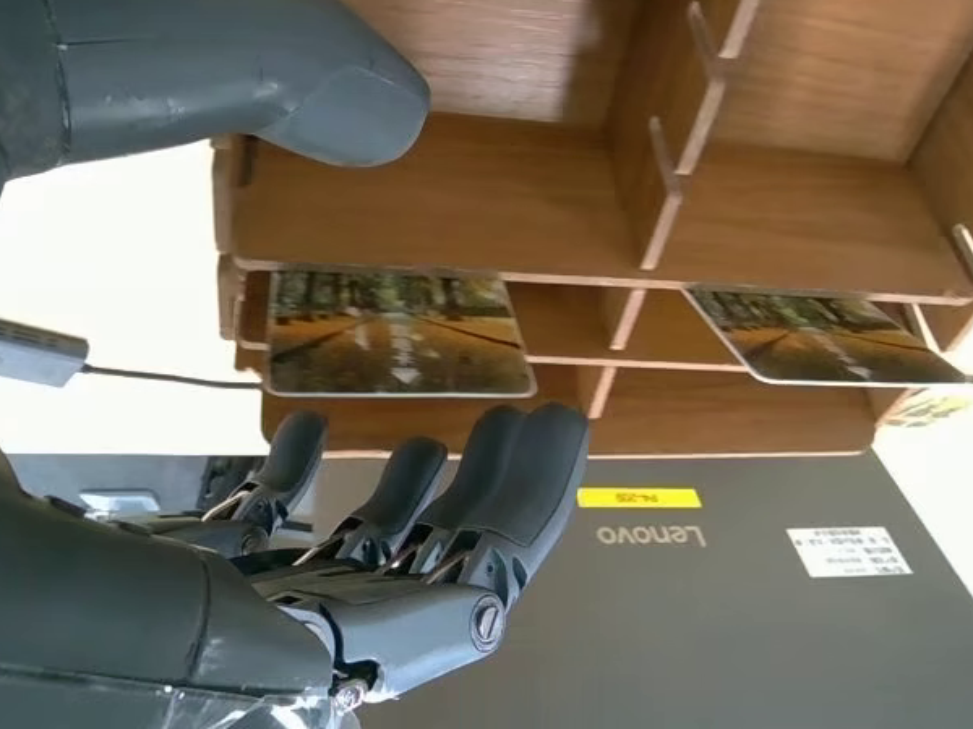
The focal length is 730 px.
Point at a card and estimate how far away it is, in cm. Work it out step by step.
Pixel: (375, 332)
Endpoints: (266, 333), (518, 335)
Apparent span = √((518 - 266)² + (335 - 333)²) = 252 px
Actual span ≈ 5.5 cm
Distance from the camera = focal length · actual span / apparent span = 730 · 5.5 / 252 = 15.9 cm
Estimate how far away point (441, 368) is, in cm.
15.1
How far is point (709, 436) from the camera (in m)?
0.221
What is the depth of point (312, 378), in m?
0.145
